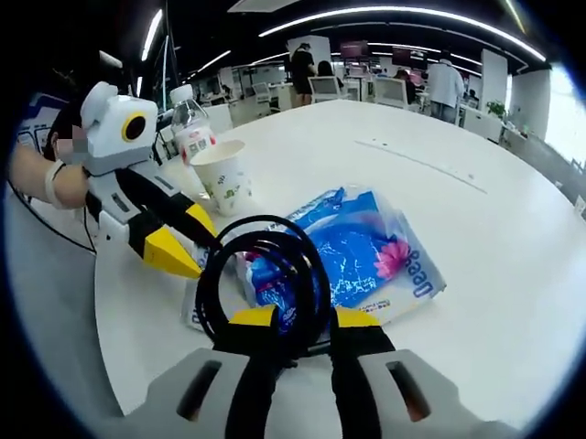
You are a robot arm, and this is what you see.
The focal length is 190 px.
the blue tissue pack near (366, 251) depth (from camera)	15.1 centimeters
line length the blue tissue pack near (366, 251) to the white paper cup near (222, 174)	16.3 centimeters
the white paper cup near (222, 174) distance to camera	19.2 centimeters
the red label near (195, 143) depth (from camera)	21.5 centimeters
